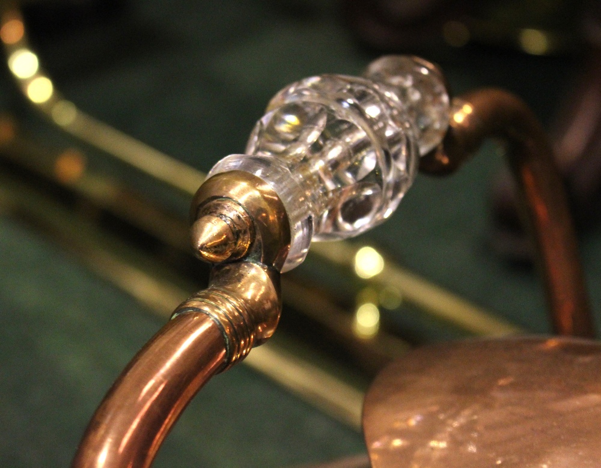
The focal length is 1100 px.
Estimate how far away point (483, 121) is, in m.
0.30
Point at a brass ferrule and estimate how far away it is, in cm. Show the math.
Position in the image: (239, 306)
Edges: (222, 370), (250, 262)
Span in pixels = √((250 - 222)² + (370 - 262)²) = 112 px
Real span ≈ 2.1 cm
Depth = focal length × real span / span in pixels = 1100 × 2.1 / 112 = 20.6 cm
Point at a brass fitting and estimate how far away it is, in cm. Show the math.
Position in the image: (239, 259)
Edges: (237, 170), (243, 358)
Span in pixels = √((243 - 237)² + (358 - 170)²) = 188 px
Real span ≈ 3.6 cm
Depth = focal length × real span / span in pixels = 1100 × 3.6 / 188 = 21.1 cm
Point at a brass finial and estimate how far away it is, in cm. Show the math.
Position in the image: (222, 231)
Edges: (204, 260), (238, 204)
Span in pixels = √((238 - 204)² + (260 - 204)²) = 66 px
Real span ≈ 1.2 cm
Depth = focal length × real span / span in pixels = 1100 × 1.2 / 66 = 20.0 cm
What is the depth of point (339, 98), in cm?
23.4
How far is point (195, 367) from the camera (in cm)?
19.6
